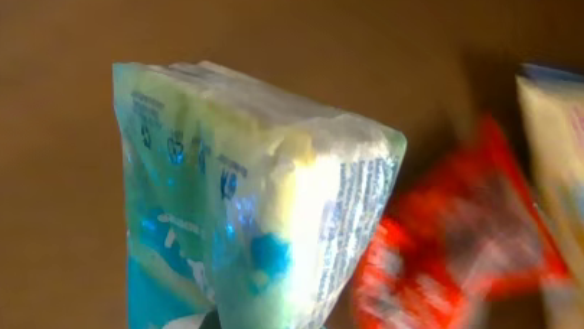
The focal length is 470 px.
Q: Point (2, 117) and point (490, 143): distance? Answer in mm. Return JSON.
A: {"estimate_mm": 327}
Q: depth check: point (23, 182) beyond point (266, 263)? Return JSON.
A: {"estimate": true}
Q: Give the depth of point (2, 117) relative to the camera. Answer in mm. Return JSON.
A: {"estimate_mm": 291}
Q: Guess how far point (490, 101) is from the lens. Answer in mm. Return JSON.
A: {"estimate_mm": 350}
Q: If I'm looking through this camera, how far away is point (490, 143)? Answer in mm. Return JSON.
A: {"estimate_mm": 329}
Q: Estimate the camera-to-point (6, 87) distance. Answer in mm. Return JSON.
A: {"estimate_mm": 293}
